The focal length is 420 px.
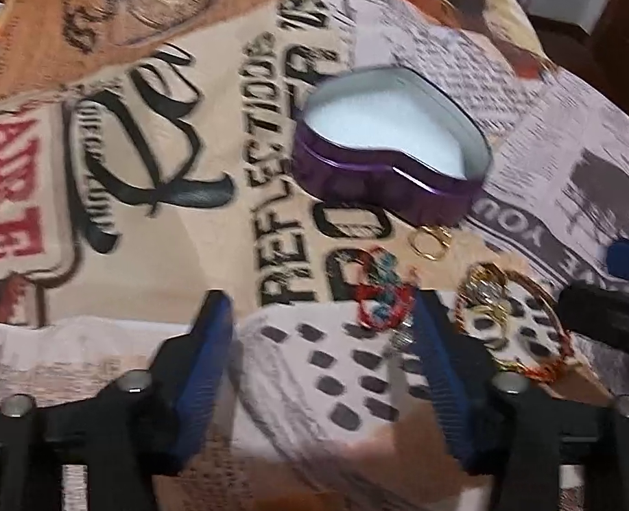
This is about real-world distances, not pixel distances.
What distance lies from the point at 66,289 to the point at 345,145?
0.15m

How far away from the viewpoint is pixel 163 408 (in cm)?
7.7

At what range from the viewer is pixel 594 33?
158.2cm

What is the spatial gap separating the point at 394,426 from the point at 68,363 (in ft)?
0.40

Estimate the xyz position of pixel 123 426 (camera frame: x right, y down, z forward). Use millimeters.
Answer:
(-36, 34, 70)

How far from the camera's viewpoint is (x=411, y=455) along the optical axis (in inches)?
4.95

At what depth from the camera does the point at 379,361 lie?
0.15 metres

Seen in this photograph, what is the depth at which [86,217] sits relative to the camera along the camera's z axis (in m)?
0.20

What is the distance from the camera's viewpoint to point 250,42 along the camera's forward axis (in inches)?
10.71

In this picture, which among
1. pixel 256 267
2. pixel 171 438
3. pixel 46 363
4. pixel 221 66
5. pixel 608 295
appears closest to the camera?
pixel 171 438

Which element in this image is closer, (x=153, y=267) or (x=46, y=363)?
(x=46, y=363)

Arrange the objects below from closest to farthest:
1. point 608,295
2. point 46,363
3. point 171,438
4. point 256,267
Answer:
point 171,438
point 608,295
point 46,363
point 256,267

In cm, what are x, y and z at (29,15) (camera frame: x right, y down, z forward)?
(-36.9, -28.6, 37.8)

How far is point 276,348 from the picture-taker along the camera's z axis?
15.1 cm

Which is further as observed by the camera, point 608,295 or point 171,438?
point 608,295

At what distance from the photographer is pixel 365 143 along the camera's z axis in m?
0.20

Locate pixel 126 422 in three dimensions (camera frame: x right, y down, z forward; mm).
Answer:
(-36, 33, 71)

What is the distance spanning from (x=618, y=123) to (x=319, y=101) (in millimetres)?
283

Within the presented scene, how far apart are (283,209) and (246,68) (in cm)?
11.1

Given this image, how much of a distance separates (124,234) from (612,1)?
229.3 centimetres

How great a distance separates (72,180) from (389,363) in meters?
0.18

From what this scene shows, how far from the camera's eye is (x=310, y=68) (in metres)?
0.26

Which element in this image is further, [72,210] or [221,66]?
[221,66]
